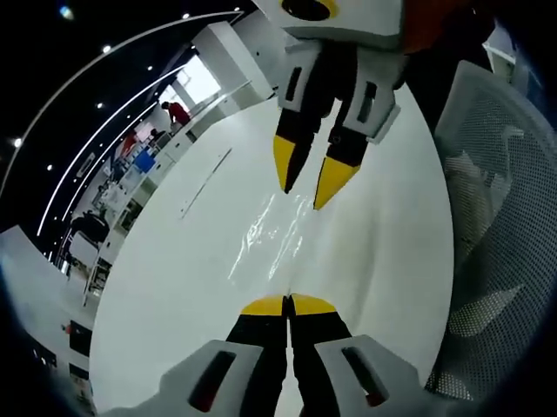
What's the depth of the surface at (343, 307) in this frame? ~16.7 cm.
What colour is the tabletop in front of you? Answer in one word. White
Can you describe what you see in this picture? A wide-angle view shows two grippers over a white table with something clear and shiny on it, a mesh container to the right, and a large room with a dark ceiling in the background.
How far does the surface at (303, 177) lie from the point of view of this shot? ~32.5 cm.
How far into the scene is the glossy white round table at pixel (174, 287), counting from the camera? ~30.8 cm.
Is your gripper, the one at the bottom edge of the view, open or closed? It is closed, with its fingertips together.
